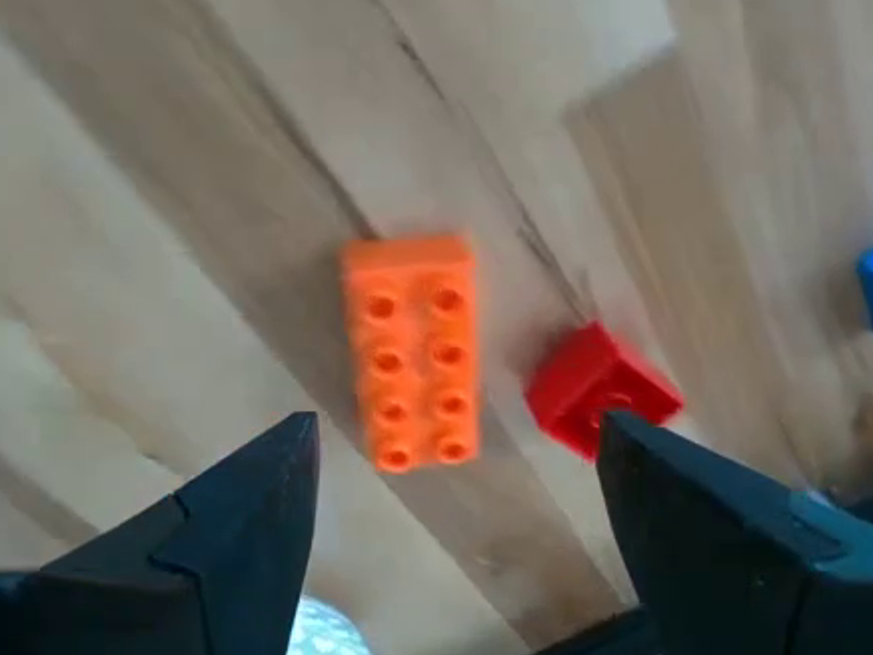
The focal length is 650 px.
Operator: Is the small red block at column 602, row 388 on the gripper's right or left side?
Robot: right
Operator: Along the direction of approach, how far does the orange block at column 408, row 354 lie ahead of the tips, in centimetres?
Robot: 5.8
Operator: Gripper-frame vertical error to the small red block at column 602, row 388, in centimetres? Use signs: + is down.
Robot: 2.5
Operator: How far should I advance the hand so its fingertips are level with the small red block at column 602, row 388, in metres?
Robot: 0.069
